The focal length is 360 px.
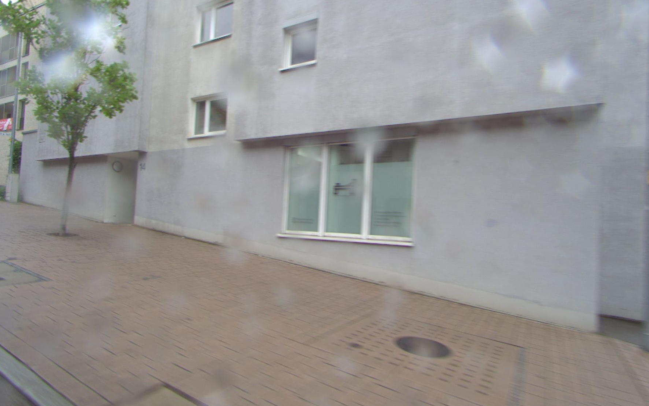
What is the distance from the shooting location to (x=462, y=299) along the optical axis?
6651 millimetres

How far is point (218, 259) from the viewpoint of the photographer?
8059 mm

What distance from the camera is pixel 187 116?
36.6ft

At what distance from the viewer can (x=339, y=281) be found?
7.51 metres

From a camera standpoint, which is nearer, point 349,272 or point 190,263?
point 190,263

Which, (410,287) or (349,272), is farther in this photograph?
(349,272)

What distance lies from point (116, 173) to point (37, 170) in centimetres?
560

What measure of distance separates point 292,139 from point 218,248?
11.3ft

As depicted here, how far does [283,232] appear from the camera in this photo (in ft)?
29.8

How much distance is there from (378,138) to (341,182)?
130cm

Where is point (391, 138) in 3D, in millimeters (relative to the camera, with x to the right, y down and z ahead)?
(1440, -1324, 7773)

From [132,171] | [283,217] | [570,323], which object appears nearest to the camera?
[570,323]

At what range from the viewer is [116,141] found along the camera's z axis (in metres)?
12.4

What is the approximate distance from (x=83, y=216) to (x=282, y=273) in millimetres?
10444

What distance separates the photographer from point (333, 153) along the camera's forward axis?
8655 millimetres

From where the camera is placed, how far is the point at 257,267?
7.73m

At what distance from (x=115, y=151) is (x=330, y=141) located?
8.32 meters

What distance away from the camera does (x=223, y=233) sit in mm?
10006

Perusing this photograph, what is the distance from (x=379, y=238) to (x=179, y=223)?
640cm

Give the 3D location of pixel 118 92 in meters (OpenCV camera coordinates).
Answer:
(-5.50, -2.85, 9.90)

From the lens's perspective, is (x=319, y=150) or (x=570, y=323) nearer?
(x=570, y=323)

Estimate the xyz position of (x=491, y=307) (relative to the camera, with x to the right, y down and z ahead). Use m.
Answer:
(2.99, 1.81, 6.37)

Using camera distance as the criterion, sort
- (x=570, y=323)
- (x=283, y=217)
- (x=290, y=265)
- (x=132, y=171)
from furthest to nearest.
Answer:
(x=132, y=171)
(x=283, y=217)
(x=290, y=265)
(x=570, y=323)
